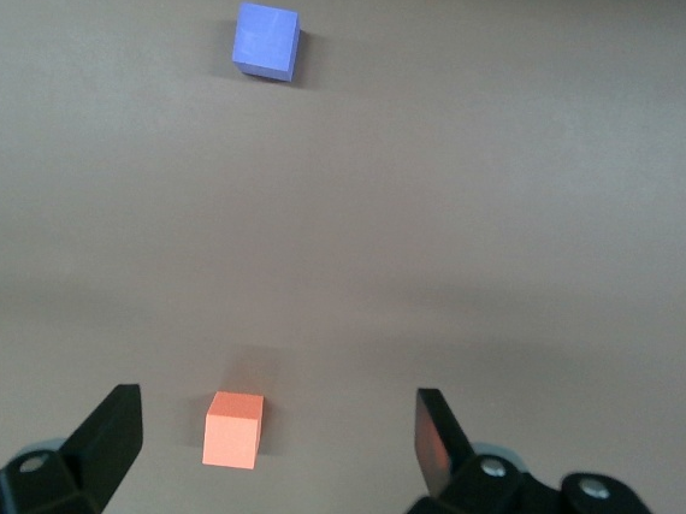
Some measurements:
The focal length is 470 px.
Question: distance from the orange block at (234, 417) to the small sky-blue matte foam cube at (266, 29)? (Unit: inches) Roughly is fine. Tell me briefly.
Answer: Close to 17 in.

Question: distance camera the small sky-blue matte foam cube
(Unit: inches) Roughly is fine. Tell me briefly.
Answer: 19 in.

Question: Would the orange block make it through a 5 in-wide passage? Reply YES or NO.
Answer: YES.

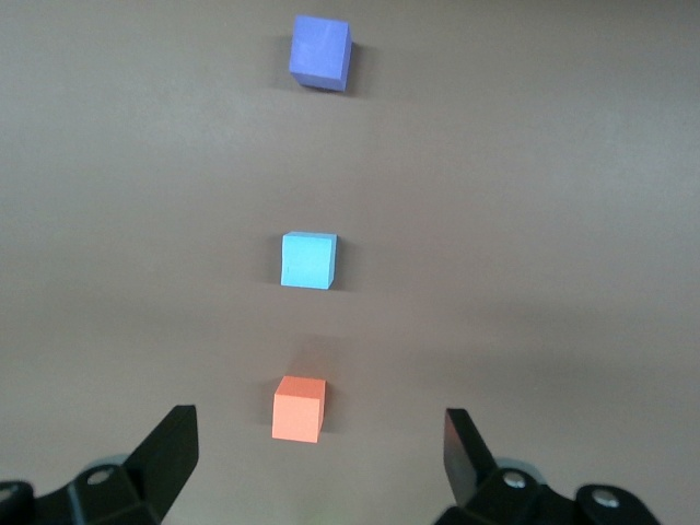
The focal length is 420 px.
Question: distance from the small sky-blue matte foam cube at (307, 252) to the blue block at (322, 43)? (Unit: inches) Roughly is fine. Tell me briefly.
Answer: Close to 9 in.

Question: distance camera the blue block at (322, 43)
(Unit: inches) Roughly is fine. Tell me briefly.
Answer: 18 in.

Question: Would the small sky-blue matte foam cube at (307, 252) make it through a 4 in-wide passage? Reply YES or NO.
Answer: YES.

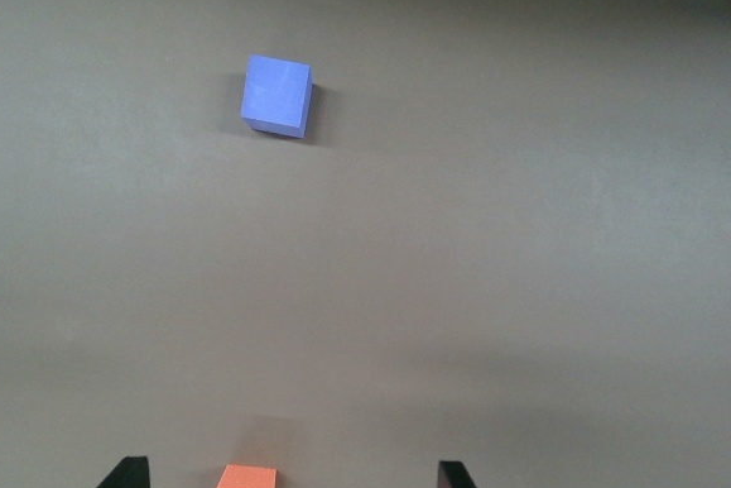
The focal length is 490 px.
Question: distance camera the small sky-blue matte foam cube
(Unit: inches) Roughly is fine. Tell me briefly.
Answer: 19 in.

